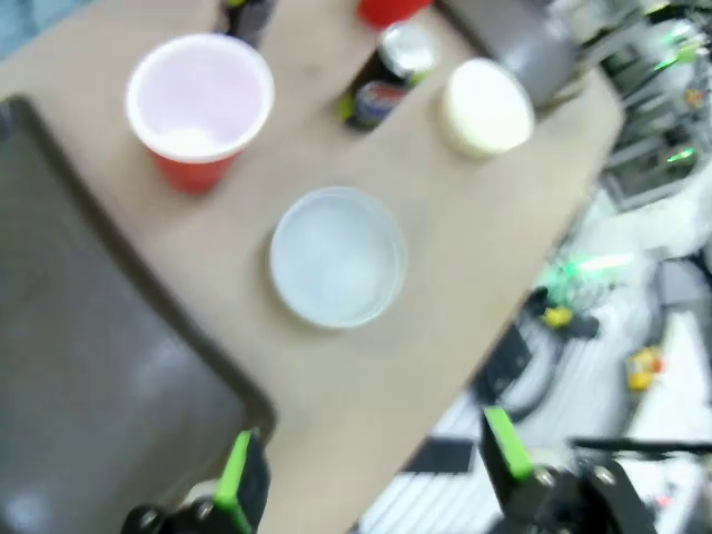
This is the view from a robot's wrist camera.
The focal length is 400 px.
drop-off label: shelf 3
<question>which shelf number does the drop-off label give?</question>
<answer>the label says shelf 3.</answer>
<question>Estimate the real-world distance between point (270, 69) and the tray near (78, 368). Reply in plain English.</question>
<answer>The vector from point (270, 69) to the tray near (78, 368) has a length of 33.3 cm.</answer>
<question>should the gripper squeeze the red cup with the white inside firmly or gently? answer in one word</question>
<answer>gently</answer>
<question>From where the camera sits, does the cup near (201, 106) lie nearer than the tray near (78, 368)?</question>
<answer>No</answer>
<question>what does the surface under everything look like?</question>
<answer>it's a plain, light tan tabletop.</answer>
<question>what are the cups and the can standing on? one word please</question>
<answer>table</answer>
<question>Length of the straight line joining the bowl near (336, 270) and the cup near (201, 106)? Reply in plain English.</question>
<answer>The distance from the bowl near (336, 270) to the cup near (201, 106) is 18.9 cm.</answer>
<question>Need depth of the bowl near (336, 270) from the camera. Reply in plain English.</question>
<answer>The bowl near (336, 270) is at a depth of 36.8 cm.</answer>
